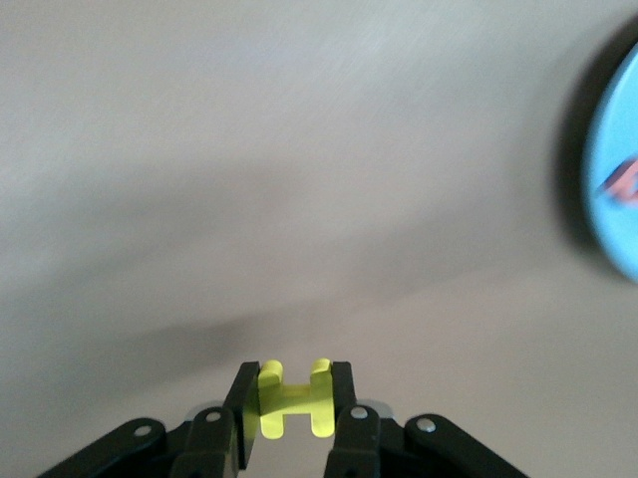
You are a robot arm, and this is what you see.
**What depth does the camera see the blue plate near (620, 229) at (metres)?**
~0.267 metres

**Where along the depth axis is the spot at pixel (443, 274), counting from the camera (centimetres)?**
~26.0 centimetres

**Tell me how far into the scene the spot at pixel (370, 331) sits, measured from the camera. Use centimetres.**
~26.4 centimetres

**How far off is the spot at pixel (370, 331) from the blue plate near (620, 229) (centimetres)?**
~18.9 centimetres

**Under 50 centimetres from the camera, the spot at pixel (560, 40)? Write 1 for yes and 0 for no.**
1

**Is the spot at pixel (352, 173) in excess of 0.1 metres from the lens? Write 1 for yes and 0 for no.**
1

